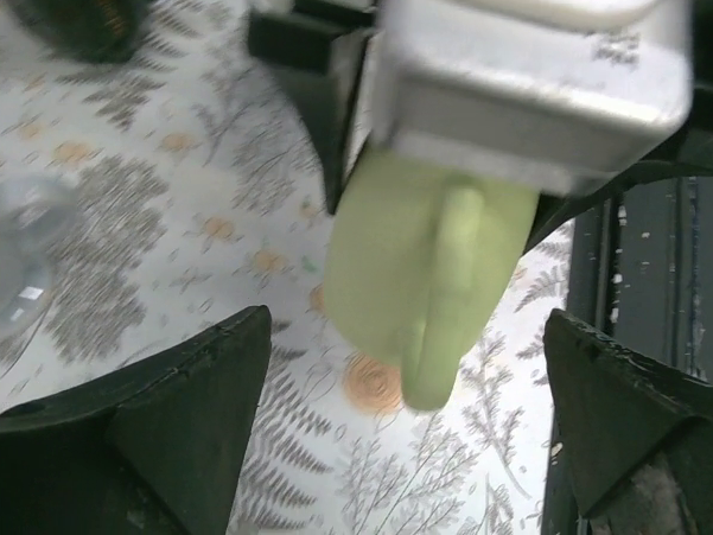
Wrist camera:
How far is the fingertip position from the silver housing at x=535, y=72?
Answer:
Approx. 3.9 in.
